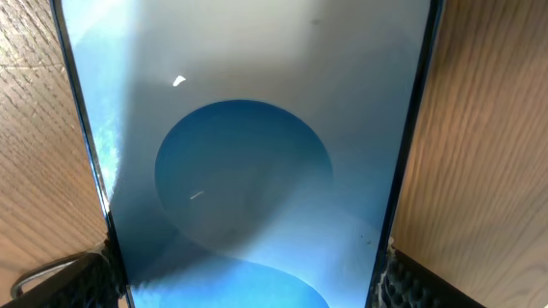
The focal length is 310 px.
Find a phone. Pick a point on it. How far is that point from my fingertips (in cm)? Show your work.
Where the fingertips would meet: pixel (247, 263), depth ≈ 9.5 cm
Phone: pixel (248, 78), depth ≈ 6.5 cm
Forward = object depth − fingertip depth = 6.5 − 9.5 = -3.0 cm
Right of the fingertips ≈ 0.1 cm
Down from the fingertips ≈ -4.9 cm
Total distance = √(forward² + right² + down²) = √((-3.0)² + 0.1² + (-4.9)²) = 5.7 cm
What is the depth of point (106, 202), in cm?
8.1
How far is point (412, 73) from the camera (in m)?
0.063
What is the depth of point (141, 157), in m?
0.075
